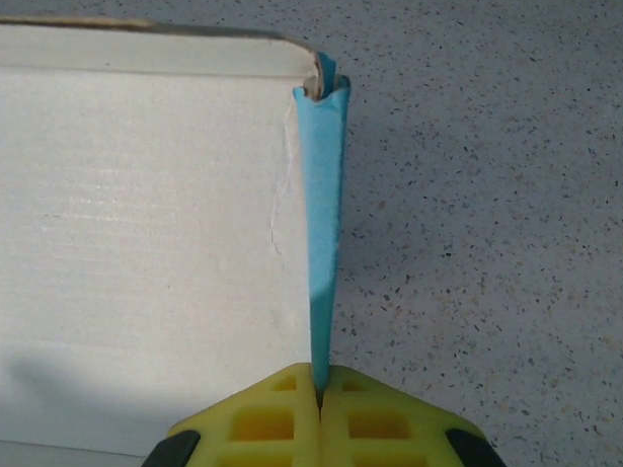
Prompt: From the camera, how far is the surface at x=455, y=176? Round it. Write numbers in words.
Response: twenty-three centimetres

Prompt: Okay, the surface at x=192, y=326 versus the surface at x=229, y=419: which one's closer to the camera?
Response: the surface at x=229, y=419

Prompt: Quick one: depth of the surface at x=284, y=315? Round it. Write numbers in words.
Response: thirteen centimetres

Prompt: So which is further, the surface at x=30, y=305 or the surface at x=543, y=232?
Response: the surface at x=543, y=232

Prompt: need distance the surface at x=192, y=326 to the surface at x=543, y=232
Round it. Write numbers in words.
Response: twenty centimetres

